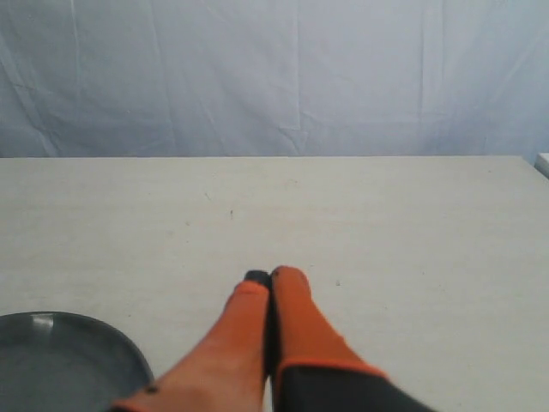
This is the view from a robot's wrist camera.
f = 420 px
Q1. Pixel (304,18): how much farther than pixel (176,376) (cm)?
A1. Around 56.8 cm.

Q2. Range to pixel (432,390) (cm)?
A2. Around 32.5 cm.

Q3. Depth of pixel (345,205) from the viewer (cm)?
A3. Around 54.6 cm.

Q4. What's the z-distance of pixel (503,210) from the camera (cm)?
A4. Around 53.5 cm.

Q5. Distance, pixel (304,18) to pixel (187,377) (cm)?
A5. Around 64.9 cm.

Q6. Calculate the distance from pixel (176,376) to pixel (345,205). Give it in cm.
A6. Around 49.1 cm.

